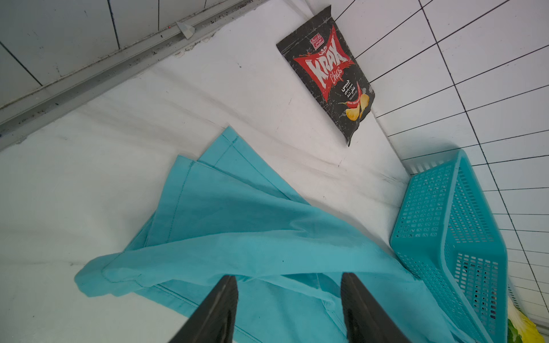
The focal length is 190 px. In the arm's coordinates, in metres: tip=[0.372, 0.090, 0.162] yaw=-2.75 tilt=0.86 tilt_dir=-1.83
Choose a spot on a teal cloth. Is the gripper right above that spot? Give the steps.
Teal cloth: at (231, 209)
Where the gripper would land: (280, 279)
Offset right in the image: about 0.028 m, ignoring height (the point only appears left of the landing spot because of the viewpoint)
Offset up in the image: about 0.032 m
Image right, in the arm's axes = (cos(yaw), sin(yaw)) = (cos(-2.75), sin(-2.75)) = (-0.924, -0.382)
Image up, in the arm's axes = (-sin(yaw), cos(yaw)) = (0.382, -0.924)
Move = offset right * image right + offset up * image up = 0.028 * (-0.924, -0.382) + 0.032 * (0.382, -0.924) = (-0.014, -0.040) m
Goal = tip + move = (0.372, 0.090) + (-0.014, -0.040) = (0.358, 0.050) m
Length of the move = sqrt((-0.014)^2 + (-0.040)^2) = 0.042 m
Lined up (within 0.02 m)? 0.042 >= 0.02, so no
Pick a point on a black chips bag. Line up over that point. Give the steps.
Black chips bag: at (315, 50)
Where the gripper would land: (280, 279)
Offset right in the image: about 0.164 m
Offset up in the image: about 0.288 m
Image right, in the arm's axes = (cos(yaw), sin(yaw)) = (cos(-2.75), sin(-2.75)) = (-0.924, -0.382)
Image up, in the arm's axes = (-sin(yaw), cos(yaw)) = (0.382, -0.924)
Move = offset right * image right + offset up * image up = 0.164 * (-0.924, -0.382) + 0.288 * (0.382, -0.924) = (-0.042, -0.329) m
Goal = tip + move = (0.372, 0.090) + (-0.042, -0.329) = (0.330, -0.239) m
Length of the move = sqrt((-0.042)^2 + (-0.329)^2) = 0.332 m
Lined up before moving (within 0.02 m)? 0.332 >= 0.02, so no
